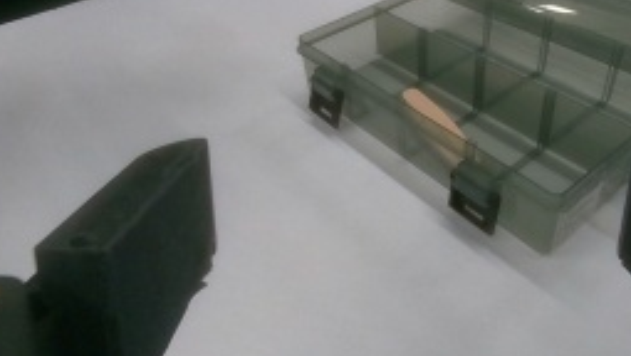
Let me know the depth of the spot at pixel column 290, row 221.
The photo places the spot at pixel column 290, row 221 at a depth of 282 mm.
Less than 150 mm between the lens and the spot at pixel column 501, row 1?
No
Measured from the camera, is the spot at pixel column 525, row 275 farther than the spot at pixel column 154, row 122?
No
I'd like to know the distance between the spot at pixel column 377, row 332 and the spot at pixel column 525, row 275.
Straight-line distance, the spot at pixel column 377, row 332 to the spot at pixel column 525, row 275: 71 mm.
